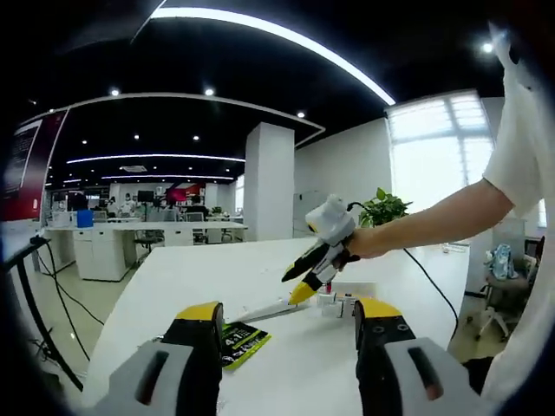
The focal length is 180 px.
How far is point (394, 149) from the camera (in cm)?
226.1
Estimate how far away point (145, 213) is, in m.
3.795
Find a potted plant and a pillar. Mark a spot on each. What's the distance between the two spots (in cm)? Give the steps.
Potted plant: pixel (386, 207), depth ≈ 100.3 cm
Pillar: pixel (270, 143), depth ≈ 297.8 cm
Offset in the image plane ≈ 150.7 cm
Depth offset = 297.8 − 100.3 = 197.5 cm
Total distance = √(offset in the image plane² + depth offset²) = √(150.7² + 197.5²) = 248.4 cm
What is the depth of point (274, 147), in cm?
301.2
